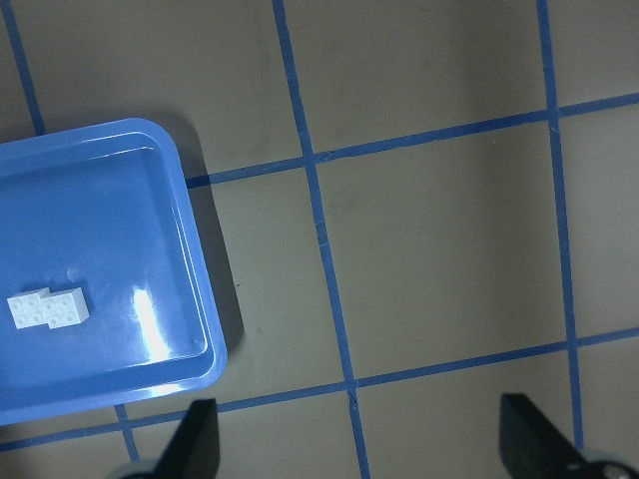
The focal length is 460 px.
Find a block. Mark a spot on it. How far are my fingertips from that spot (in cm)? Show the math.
Where the fingertips would meet: at (355, 406), depth ≈ 16.0 cm
Block: at (25, 304), depth ≈ 45.1 cm
Forward = object depth - fingertip depth = 45.1 - 16.0 = 29.1 cm
Right of the fingertips ≈ -30.1 cm
Down from the fingertips ≈ 0.6 cm
Straight-line distance = √(forward² + right² + down²) = √(29.1² + (-30.1)² + 0.6²) = 41.9 cm
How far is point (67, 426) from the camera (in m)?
0.500
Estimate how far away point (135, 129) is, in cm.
41.2
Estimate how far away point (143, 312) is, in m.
0.475
